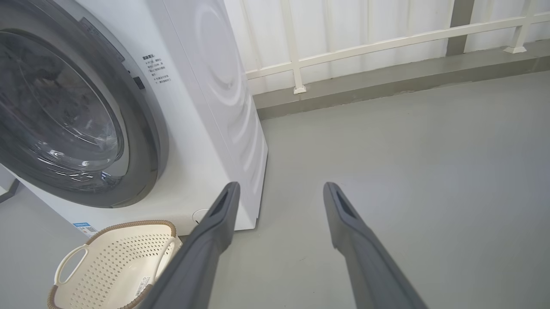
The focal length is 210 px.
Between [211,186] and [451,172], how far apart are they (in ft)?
2.141

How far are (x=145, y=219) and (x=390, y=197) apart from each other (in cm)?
68.6

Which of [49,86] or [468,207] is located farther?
[468,207]

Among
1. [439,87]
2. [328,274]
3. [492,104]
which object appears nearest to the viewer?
[328,274]

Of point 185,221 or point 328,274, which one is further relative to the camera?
point 185,221

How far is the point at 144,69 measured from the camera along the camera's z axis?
33.5 cm

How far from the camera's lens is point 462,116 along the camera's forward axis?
76.3cm

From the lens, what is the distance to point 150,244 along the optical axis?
58.8cm

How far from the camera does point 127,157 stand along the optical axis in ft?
1.345

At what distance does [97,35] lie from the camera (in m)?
0.289

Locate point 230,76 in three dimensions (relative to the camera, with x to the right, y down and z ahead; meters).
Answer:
(-0.121, -0.208, 0.559)

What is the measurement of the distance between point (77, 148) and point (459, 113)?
122.8cm

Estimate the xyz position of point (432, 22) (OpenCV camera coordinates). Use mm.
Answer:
(739, -624, 954)

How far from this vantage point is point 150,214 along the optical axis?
1.851ft

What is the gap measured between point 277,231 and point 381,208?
28.2 cm

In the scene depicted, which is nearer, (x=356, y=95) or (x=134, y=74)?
(x=134, y=74)

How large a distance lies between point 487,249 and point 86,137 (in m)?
0.907

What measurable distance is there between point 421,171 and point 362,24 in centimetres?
76.9

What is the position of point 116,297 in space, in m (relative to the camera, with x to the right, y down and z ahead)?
(-0.429, 0.388, 0.534)

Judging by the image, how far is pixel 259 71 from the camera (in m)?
1.039

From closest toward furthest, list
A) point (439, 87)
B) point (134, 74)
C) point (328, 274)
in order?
point (134, 74) → point (328, 274) → point (439, 87)

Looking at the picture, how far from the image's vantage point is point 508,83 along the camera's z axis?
853 millimetres

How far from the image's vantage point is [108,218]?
0.591 meters
